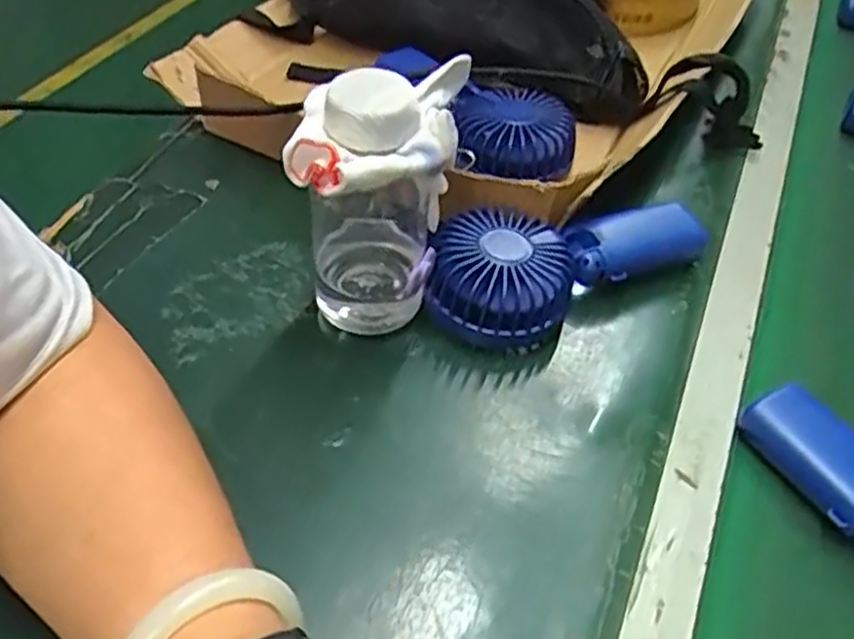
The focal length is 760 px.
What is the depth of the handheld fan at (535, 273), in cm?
48.2
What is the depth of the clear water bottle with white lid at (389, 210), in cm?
42.1
